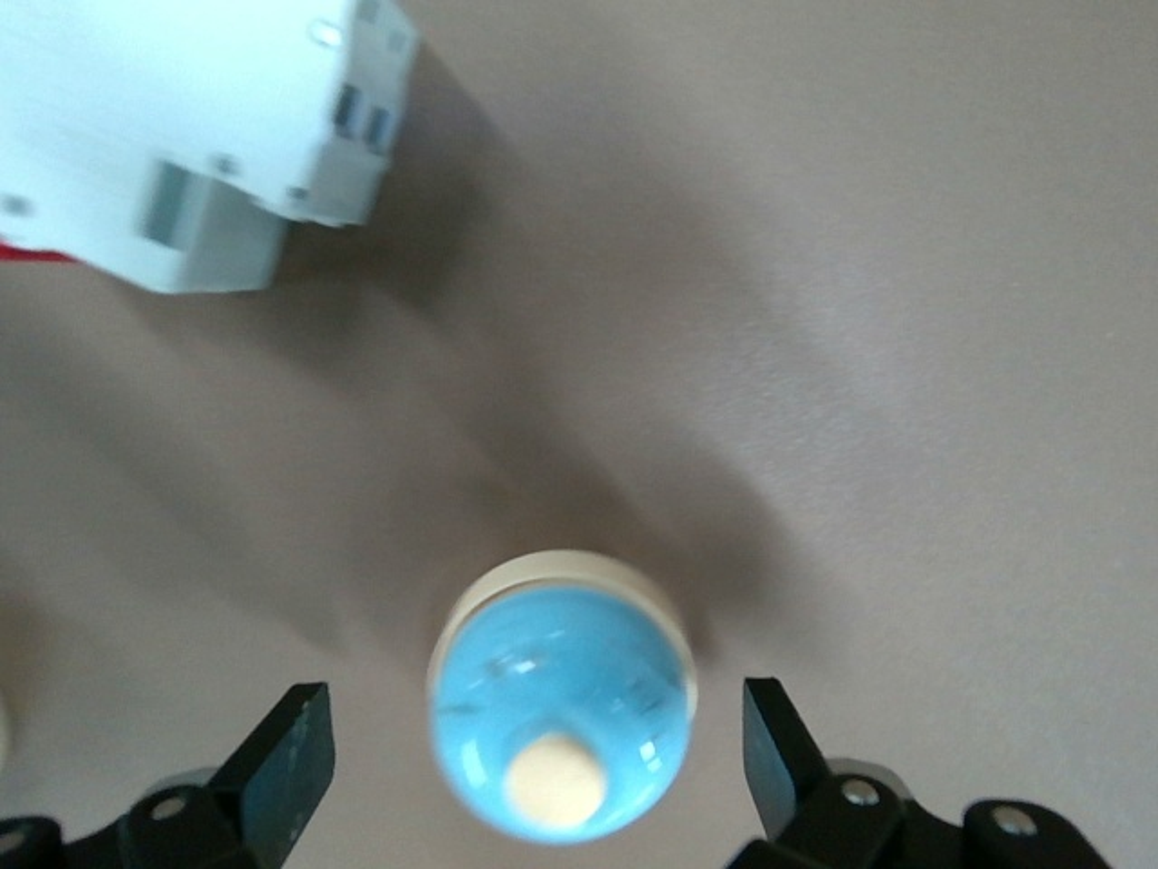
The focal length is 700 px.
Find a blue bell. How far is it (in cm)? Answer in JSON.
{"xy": [563, 719], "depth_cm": 13.9}
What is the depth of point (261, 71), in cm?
11.9
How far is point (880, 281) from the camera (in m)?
0.155
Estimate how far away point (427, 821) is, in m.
0.190
